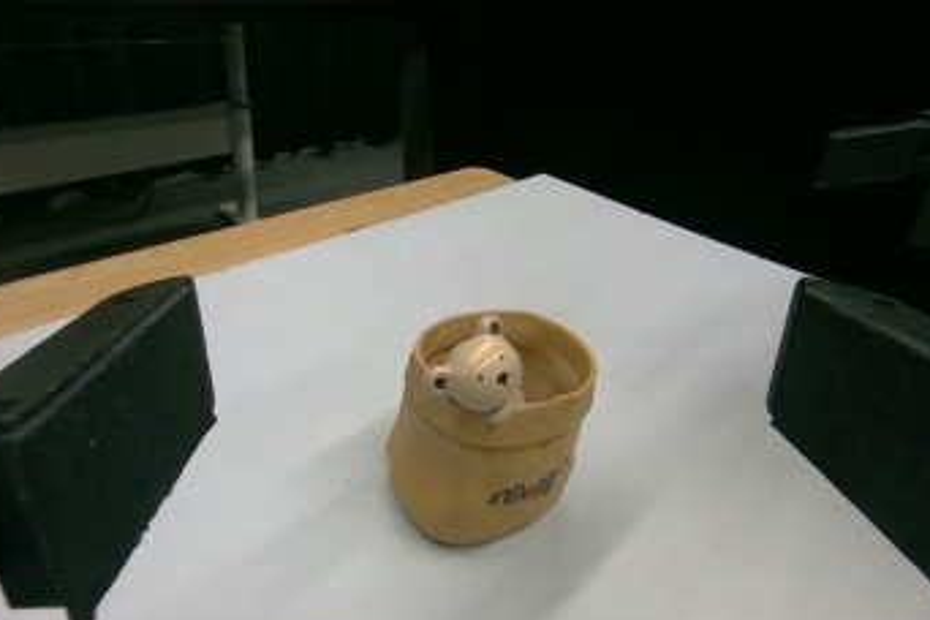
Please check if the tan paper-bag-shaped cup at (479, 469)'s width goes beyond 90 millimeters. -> No
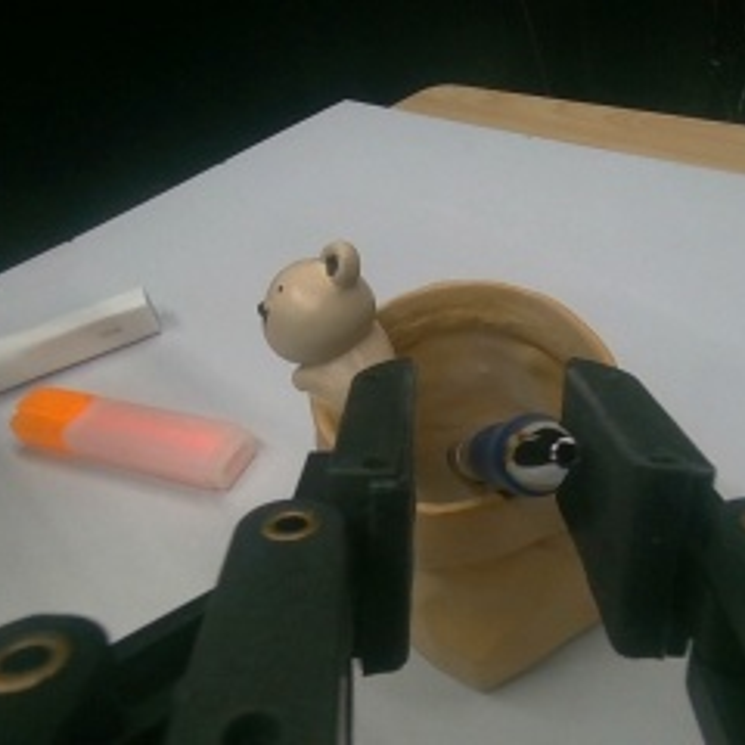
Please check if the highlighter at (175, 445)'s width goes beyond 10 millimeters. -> Yes
